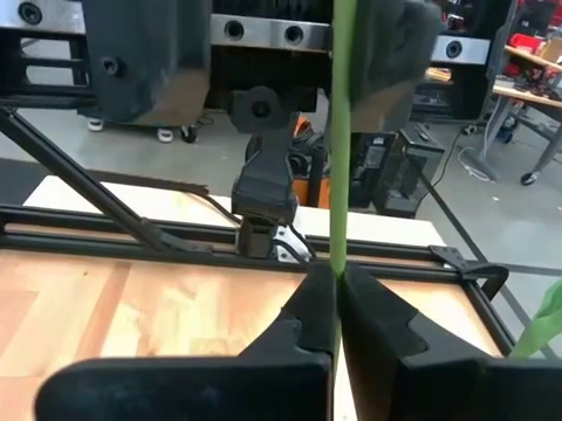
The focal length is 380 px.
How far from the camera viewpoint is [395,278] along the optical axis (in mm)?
622

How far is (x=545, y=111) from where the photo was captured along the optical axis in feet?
10.102

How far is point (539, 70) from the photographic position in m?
3.199

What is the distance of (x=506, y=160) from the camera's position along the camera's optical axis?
3.680m

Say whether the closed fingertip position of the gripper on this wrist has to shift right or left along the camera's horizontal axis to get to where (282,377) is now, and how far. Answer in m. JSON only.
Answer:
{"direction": "left", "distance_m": 0.017}

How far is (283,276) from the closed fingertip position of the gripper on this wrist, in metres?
0.484

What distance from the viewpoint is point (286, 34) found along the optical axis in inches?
4.97

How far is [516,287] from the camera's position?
205.1 centimetres

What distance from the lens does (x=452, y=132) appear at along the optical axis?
405.1cm

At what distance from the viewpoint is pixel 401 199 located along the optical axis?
7.810ft

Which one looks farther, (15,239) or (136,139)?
(136,139)

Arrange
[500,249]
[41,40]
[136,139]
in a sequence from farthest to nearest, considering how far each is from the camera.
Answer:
[136,139] > [500,249] > [41,40]

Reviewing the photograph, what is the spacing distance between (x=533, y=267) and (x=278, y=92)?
2657mm

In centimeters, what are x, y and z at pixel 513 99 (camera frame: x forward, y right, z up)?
(312.4, 200.6, 95.5)

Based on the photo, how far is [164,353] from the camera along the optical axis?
1.462 ft

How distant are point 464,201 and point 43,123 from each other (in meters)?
2.991

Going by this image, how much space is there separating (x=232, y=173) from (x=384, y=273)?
76.26 inches

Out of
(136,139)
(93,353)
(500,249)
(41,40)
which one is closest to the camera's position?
(41,40)

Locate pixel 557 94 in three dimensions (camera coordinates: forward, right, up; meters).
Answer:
(2.981, 2.303, 0.969)

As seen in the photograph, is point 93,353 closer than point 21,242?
Yes

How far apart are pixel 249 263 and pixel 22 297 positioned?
0.287 m

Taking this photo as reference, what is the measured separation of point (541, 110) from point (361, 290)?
384.1cm

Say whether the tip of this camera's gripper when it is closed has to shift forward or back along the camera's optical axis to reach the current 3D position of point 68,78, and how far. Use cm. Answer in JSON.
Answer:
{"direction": "forward", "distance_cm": 2.9}

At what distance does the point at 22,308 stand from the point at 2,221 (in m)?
0.146

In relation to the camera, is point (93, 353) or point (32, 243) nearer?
point (93, 353)

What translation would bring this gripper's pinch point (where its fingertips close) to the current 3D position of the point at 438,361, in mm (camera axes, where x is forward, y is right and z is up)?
(-53, 6, -4)

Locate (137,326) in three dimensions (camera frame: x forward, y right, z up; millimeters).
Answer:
(469, -173, -142)
